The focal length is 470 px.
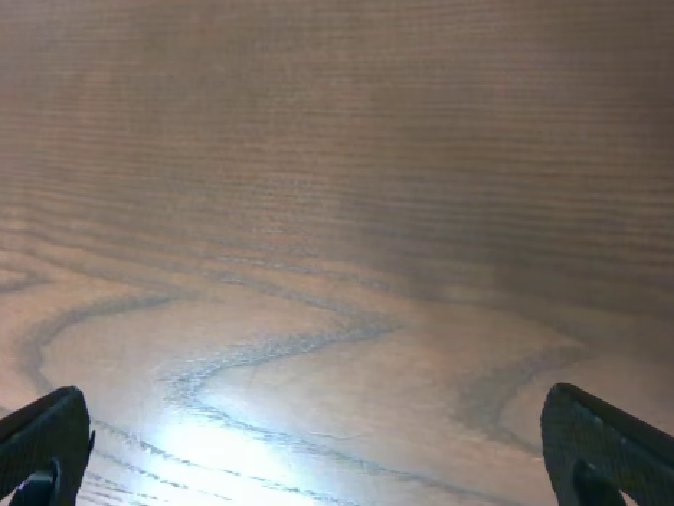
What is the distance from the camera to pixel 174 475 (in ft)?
0.729

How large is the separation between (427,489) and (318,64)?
8.41 inches

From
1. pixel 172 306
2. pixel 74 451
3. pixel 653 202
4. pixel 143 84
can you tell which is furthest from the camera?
pixel 143 84

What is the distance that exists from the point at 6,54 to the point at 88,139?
0.094 metres

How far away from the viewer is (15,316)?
251 mm

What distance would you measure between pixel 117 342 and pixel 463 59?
0.229 meters

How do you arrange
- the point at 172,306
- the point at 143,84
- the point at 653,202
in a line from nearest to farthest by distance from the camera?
1. the point at 653,202
2. the point at 172,306
3. the point at 143,84

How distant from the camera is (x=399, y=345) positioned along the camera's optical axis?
21.7cm

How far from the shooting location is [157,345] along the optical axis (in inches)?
9.26

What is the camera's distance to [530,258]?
215 mm

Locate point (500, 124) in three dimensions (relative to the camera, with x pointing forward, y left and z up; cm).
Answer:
(22.8, -7.8, 6.1)

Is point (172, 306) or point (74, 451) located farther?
point (172, 306)

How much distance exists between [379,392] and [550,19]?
0.651 ft

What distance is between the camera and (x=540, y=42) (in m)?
0.232

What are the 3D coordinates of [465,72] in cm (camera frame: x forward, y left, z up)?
(23.5, -6.4, 9.0)

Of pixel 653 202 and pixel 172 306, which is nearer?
pixel 653 202

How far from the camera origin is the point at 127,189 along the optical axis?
0.254 meters

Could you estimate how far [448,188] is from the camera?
0.227 meters

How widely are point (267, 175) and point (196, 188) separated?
0.040m

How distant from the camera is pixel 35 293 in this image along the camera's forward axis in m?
0.252

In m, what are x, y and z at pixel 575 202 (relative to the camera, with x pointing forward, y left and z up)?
(0.216, -0.107, 0.023)
